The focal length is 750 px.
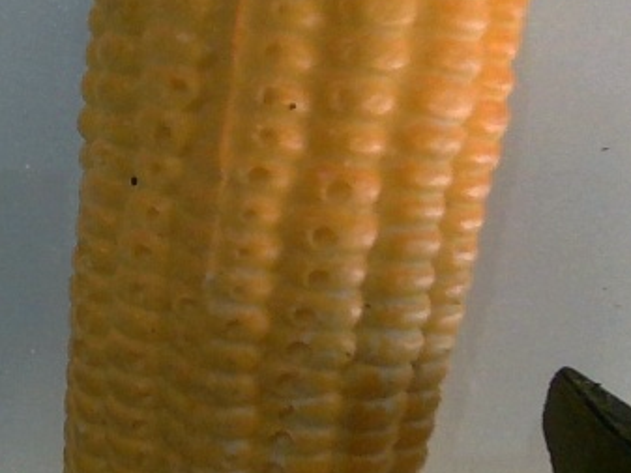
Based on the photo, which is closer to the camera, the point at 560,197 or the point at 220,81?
the point at 220,81

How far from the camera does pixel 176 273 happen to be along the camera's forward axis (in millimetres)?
78

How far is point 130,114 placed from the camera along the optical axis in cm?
7.8

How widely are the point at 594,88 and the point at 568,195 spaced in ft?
0.06

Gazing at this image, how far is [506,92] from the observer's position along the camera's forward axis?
3.21 inches

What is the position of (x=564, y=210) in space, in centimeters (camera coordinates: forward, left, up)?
(12.8, -4.0, 0.4)

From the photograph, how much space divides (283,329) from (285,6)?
32 mm

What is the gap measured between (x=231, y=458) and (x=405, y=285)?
2.6 cm

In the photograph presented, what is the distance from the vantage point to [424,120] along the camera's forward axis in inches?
2.95

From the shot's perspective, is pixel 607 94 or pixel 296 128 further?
pixel 607 94

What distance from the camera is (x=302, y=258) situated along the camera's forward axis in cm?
7.5

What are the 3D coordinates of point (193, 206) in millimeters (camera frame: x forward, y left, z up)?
(76, 13, 3)

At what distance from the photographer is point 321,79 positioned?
0.07 metres

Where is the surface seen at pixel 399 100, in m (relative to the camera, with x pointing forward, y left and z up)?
(0.074, -0.008, 0.013)

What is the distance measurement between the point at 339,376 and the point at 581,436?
0.04m

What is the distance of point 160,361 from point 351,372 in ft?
0.07

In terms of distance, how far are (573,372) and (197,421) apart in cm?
5.3

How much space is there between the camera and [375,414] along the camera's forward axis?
0.08 m

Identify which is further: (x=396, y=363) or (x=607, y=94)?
(x=607, y=94)

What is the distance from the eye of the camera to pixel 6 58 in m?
0.12

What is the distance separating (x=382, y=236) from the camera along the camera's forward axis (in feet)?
0.25
